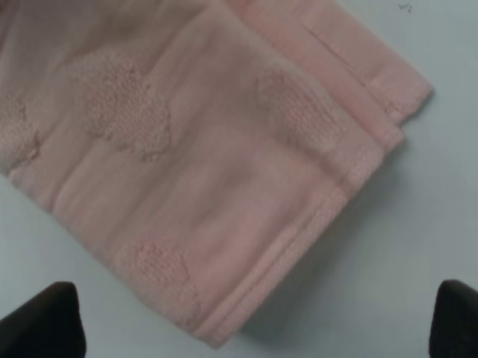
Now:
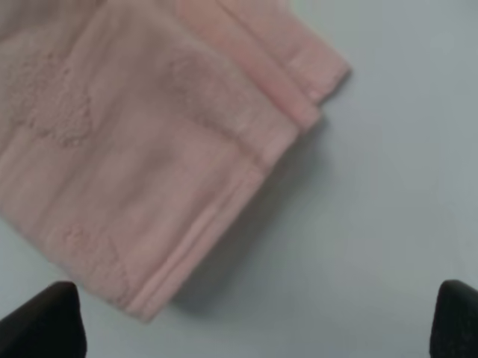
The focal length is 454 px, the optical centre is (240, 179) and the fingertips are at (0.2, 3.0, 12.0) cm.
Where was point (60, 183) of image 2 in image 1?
[135, 198]
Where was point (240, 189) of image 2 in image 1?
[322, 210]
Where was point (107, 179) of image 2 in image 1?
[184, 195]
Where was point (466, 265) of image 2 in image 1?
out of view
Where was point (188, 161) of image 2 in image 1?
[268, 180]
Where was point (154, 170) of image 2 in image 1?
[232, 188]
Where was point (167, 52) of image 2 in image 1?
[253, 70]
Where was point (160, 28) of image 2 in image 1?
[248, 46]
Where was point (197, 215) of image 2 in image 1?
[276, 236]
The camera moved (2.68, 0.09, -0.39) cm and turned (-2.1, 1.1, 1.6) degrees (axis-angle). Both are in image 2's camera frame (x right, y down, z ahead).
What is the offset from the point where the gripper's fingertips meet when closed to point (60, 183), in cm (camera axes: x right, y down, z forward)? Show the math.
Same point in image 1: (135, 198)
Lens distortion: small
With the camera's turn undone = (135, 198) rotated by (2.1, -1.1, -1.6) degrees = (126, 184)
Parallax in x = 126 - 60 = 66 px
Pixels from centre = 126 - 240 = -114 px
Depth = (focal length · move right - pixels from centre · move ahead) / parallax = (454 · 2.68 - (-114) · (-0.39)) / 66 = (1216.72 - 44.46) / 66 = 1172.26 / 66 = 17.8 cm
Right of the camera = (x - centre x) · depth / focal length = (60 - 240) · 17.8 / 454 = -7.1 cm
Down from the camera = (y - centre y) · depth / focal length = (183 - 179) · 17.8 / 454 = 0.2 cm
From the fingertips = (right, down, depth) - fingertips = (-7.1, 0.2, 17.8) - (0.2, 3.0, 12.0) = (-7.3, -2.8, 5.8) cm
Would the fingertips close on that exact spot? no
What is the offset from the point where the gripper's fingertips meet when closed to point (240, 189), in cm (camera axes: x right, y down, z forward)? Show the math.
Same point in image 1: (322, 210)
Lens distortion: small
With the camera's turn undone = (322, 210) rotated by (2.1, -1.1, -1.6) degrees = (313, 191)
Parallax in x = 313 - 240 = 73 px
Pixels from centre = 313 - 240 = 73 px
Depth = (focal length · move right - pixels from centre · move ahead) / parallax = (454 · 2.68 - 73 · (-0.39)) / 73 = (1216.72 - (-28.47)) / 73 = 1245.19 / 73 = 17.1 cm
Right of the camera = (x - centre x) · depth / focal length = (240 - 240) · 17.1 / 454 = 0.0 cm
Down from the camera = (y - centre y) · depth / focal length = (189 - 179) · 17.1 / 454 = 0.4 cm
From the fingertips = (right, down, depth) - fingertips = (0.0, 0.4, 17.1) - (0.2, 3.0, 12.0) = (-0.2, -2.6, 5.1) cm
Would the fingertips close on that exact spot? no
